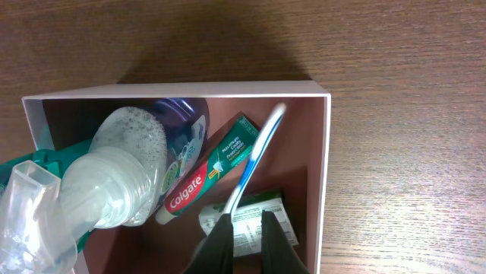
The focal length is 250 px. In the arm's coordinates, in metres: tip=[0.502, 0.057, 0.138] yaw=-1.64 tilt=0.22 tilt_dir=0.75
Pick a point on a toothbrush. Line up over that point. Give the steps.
Toothbrush: at (272, 122)
Where the gripper would land: (266, 134)
Error right in the image ≈ 0.005 m
Error up in the image ≈ 0.009 m
Image right, in the arm's axes = (cos(yaw), sin(yaw)) = (cos(-1.64), sin(-1.64)) = (-0.069, -0.998)
Image up, in the arm's axes = (-sin(yaw), cos(yaw)) = (0.998, -0.069)
Move = error right × image right + error up × image up = 0.005 × (-0.069, -0.998) + 0.009 × (0.998, -0.069) = (0.009, -0.006) m
Goal = tip + move = (0.502, 0.057) + (0.009, -0.006) = (0.511, 0.051) m
Length of the move = √(0.009² + (-0.006)²) = 0.011 m
Lined up already (within 0.02 m)? 0.011 < 0.02, so yes
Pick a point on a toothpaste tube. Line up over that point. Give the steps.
Toothpaste tube: at (230, 153)
Where the gripper would land: (266, 134)
Error right in the image ≈ -0.032 m
Error up in the image ≈ -0.018 m
Image right, in the arm's axes = (cos(yaw), sin(yaw)) = (cos(-1.64), sin(-1.64)) = (-0.069, -0.998)
Image up, in the arm's axes = (-sin(yaw), cos(yaw)) = (0.998, -0.069)
Move = error right × image right + error up × image up = -0.032 × (-0.069, -0.998) + (-0.018) × (0.998, -0.069) = (-0.016, 0.033) m
Goal = tip + move = (0.502, 0.057) + (-0.016, 0.033) = (0.486, 0.090) m
Length of the move = √((-0.016)² + 0.033²) = 0.037 m
Lined up already (within 0.02 m)? 0.037 ≥ 0.02, so no
